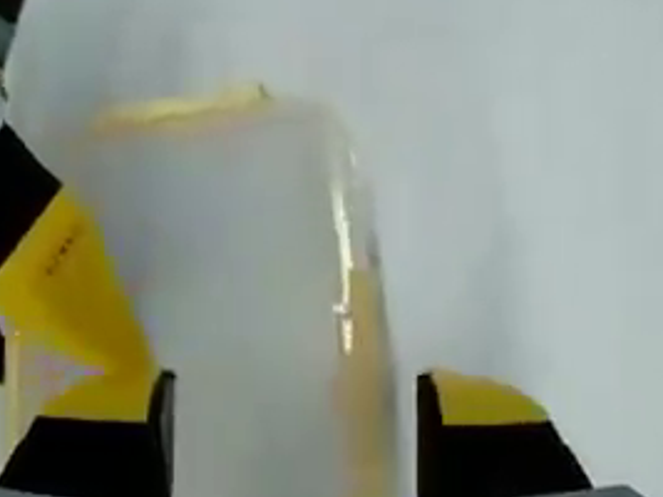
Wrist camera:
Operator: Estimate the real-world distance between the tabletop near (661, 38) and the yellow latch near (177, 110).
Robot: 23.8 cm
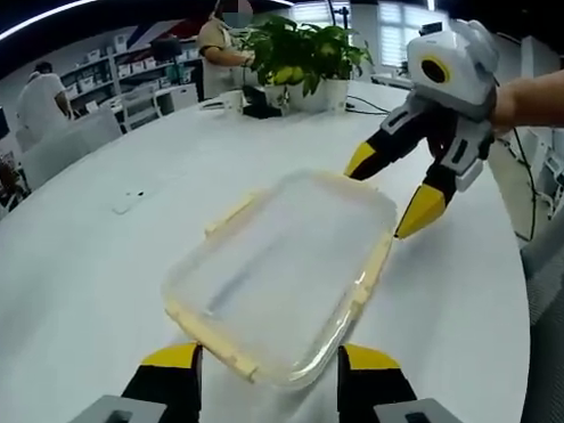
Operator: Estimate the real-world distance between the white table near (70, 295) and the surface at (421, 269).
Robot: 40.1 cm
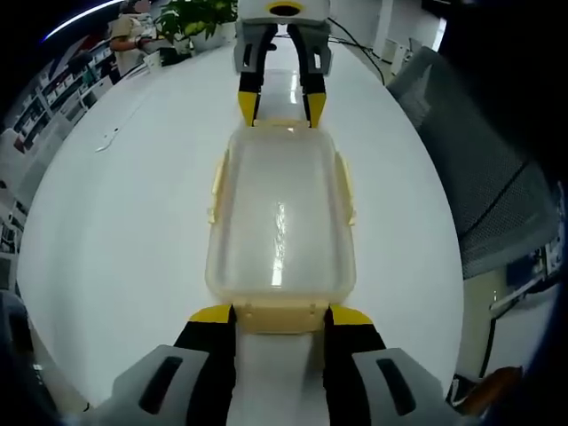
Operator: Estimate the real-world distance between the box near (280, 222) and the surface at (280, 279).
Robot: 4.5 cm
